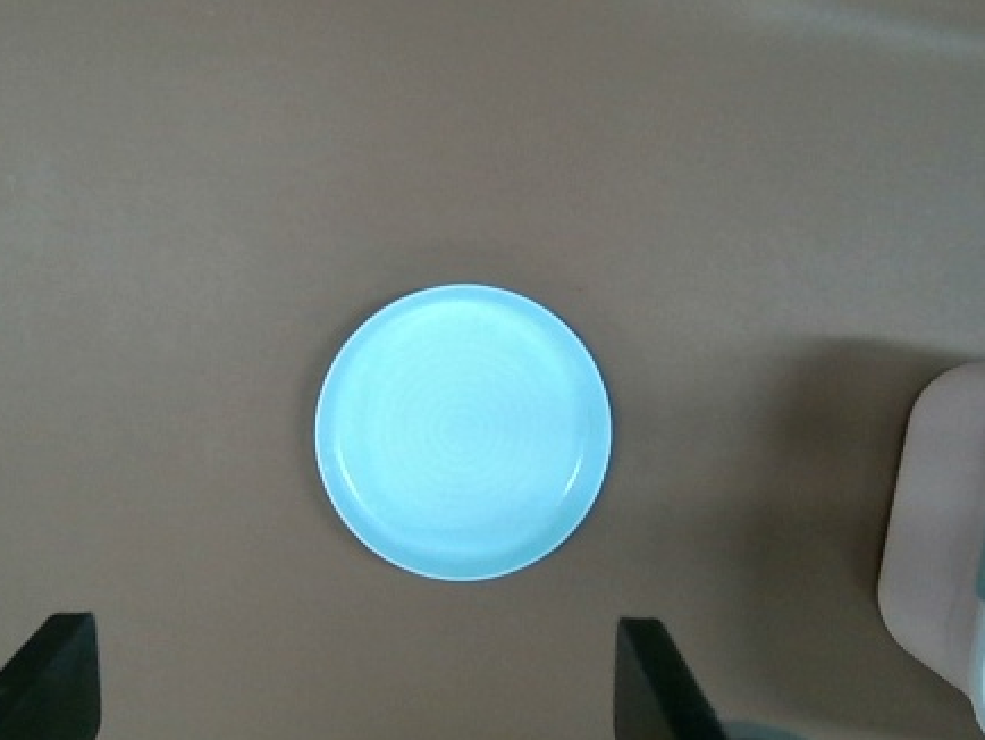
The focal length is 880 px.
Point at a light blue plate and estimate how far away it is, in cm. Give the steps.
Position in the image: (461, 427)
Opposite edges: (316, 433), (609, 433)
Size in the image = 609 − 316 = 293 px
Actual size ≈ 18.5 cm
Depth = focal length × actual size / size in the image = 880 × 18.5 / 293 = 55.6 cm
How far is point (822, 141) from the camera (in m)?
0.577
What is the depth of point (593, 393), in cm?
55.8
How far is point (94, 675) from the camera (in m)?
0.153
